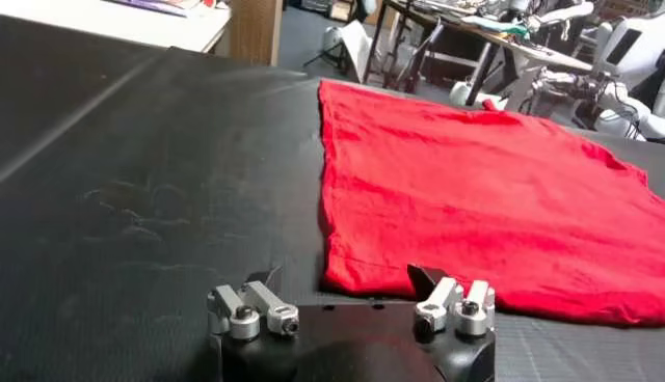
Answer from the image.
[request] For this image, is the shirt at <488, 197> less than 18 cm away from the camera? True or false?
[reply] false
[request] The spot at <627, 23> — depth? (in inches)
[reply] ~67.4 in
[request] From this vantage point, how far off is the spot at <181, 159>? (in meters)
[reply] ~0.318 m
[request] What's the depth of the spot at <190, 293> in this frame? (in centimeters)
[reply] ~20.8 cm
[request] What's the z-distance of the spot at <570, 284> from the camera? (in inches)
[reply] ~11.3 in
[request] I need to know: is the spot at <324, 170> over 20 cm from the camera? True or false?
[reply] true
